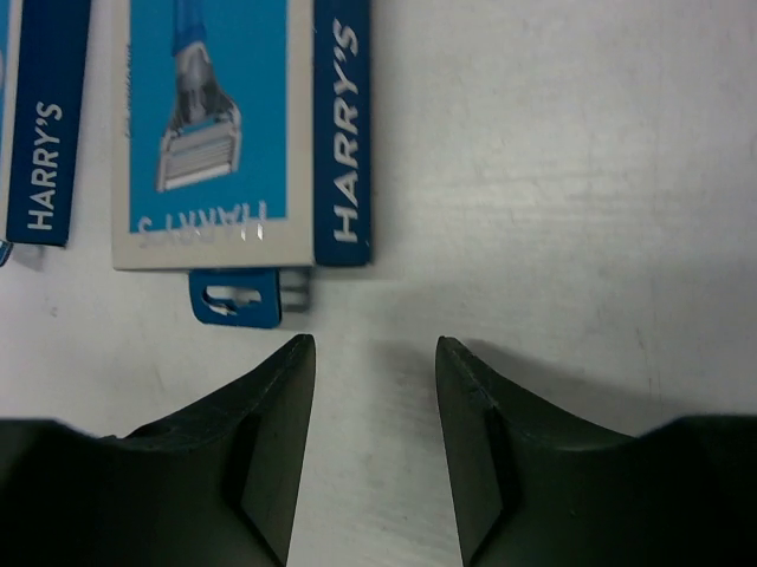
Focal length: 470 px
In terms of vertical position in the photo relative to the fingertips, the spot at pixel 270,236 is further up.
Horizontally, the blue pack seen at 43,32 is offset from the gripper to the left.
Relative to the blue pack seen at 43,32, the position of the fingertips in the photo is lower.
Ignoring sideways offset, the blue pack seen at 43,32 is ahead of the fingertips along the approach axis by 18.9 centimetres.
